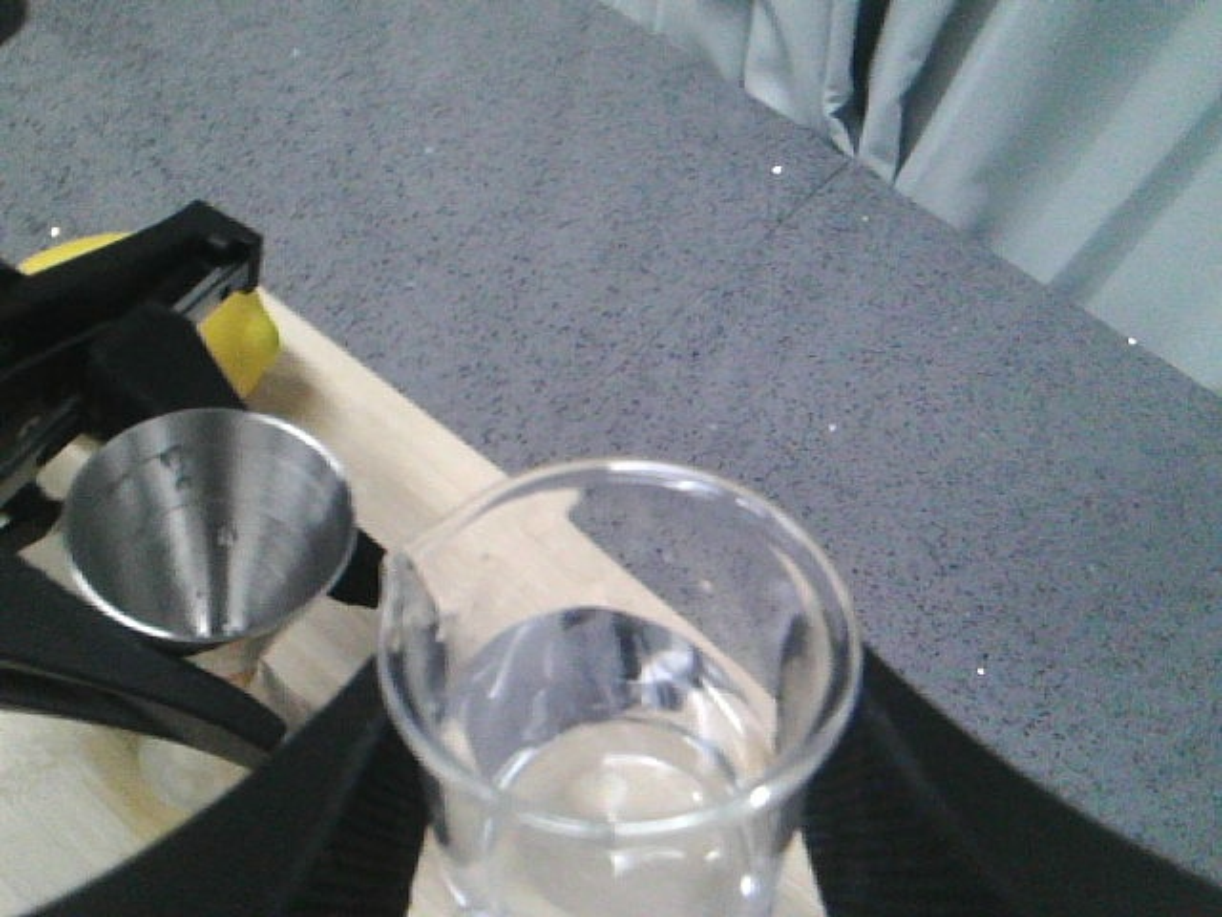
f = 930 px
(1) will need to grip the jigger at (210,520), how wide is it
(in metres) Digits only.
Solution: 0.045
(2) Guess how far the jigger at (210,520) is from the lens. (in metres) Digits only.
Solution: 0.179
